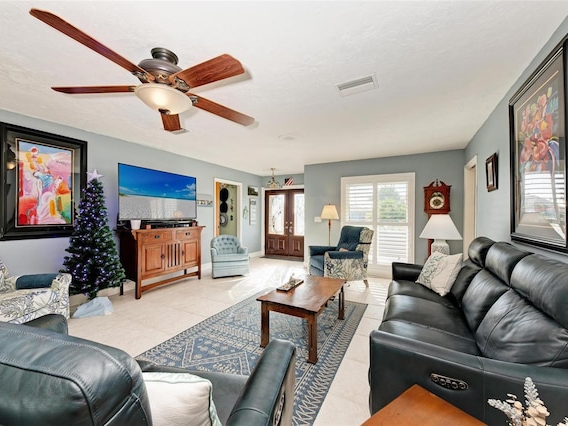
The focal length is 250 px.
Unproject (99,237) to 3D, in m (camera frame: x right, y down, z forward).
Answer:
(-2.41, 0.32, 3.26)

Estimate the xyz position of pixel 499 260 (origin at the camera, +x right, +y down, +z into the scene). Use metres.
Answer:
(1.57, 0.34, 1.80)

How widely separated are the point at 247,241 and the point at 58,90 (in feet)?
18.3

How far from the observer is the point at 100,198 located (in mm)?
3368

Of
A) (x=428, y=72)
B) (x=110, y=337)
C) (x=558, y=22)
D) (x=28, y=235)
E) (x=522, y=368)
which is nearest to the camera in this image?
(x=522, y=368)

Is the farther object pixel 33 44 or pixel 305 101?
pixel 305 101

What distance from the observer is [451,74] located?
6.81 feet

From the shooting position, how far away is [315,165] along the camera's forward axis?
573 centimetres

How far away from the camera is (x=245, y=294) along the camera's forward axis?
383 centimetres

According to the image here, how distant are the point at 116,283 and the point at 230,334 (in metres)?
1.92

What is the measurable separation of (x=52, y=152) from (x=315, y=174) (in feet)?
14.7

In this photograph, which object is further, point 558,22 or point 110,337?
point 110,337

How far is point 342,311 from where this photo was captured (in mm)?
2930

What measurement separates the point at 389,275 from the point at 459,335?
3.45 metres

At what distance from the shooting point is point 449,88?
2314 millimetres

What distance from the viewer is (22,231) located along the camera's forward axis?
9.83ft

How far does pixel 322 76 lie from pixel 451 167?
368 cm

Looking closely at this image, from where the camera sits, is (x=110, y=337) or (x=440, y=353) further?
(x=110, y=337)

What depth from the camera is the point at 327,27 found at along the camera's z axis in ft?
5.08

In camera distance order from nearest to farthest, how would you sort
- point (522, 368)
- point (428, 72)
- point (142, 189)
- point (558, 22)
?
point (522, 368) < point (558, 22) < point (428, 72) < point (142, 189)

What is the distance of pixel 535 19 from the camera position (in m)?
1.49

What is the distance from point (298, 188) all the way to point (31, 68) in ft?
18.5

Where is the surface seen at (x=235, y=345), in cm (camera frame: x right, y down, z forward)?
(-46, 125, 235)
